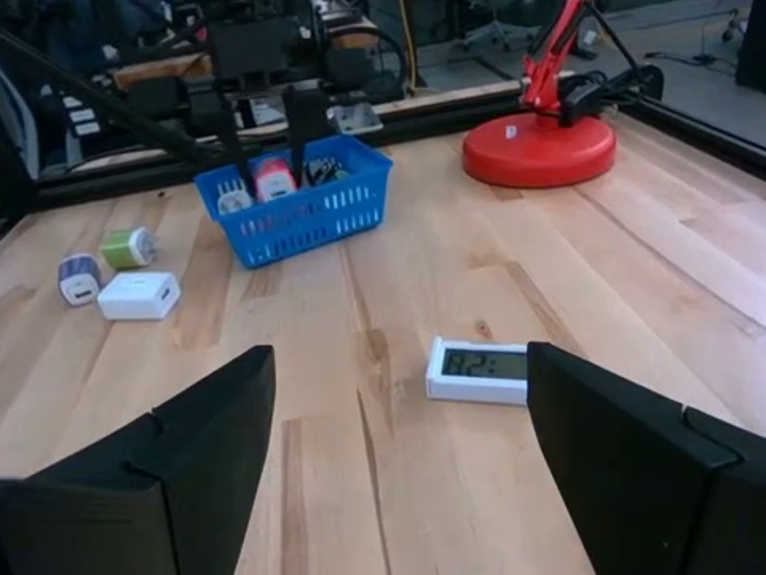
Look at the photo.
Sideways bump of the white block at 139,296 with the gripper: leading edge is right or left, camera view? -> left
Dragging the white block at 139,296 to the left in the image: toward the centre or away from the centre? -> away from the centre
